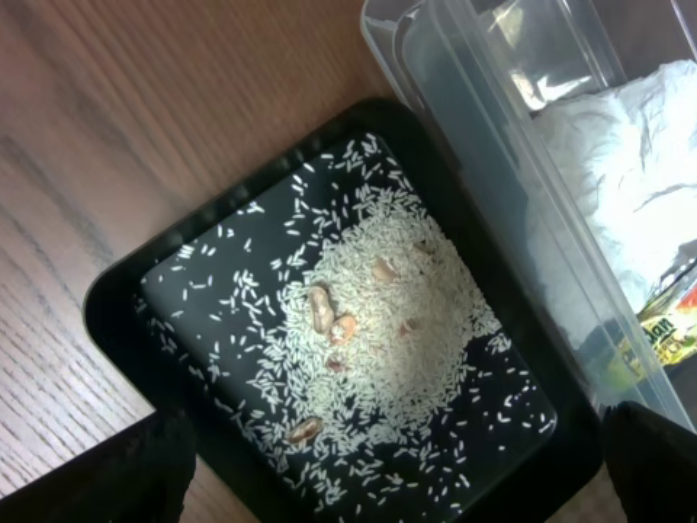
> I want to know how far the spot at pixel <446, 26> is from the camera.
Close to 19.5 centimetres.
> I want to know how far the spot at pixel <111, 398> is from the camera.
Close to 26.6 centimetres.
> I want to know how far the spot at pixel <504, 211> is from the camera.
Close to 27.6 centimetres.
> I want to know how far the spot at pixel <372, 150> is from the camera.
Close to 27.5 centimetres.
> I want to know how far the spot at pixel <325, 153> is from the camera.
Close to 27.1 centimetres.
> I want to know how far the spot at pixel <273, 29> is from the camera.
Close to 26.1 centimetres.
